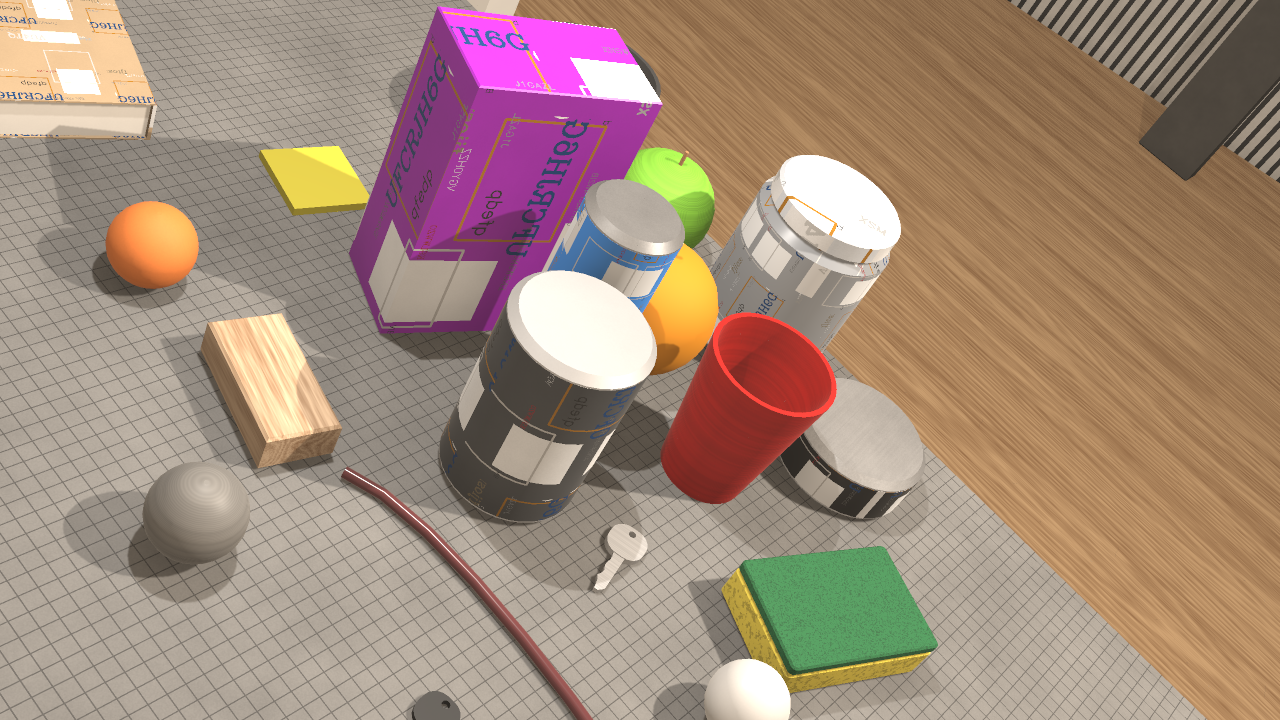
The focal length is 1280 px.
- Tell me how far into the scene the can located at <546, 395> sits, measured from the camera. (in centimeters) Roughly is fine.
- 57 centimeters
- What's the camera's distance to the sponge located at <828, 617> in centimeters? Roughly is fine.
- 64 centimeters
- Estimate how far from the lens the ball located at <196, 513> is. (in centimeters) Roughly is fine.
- 52 centimeters
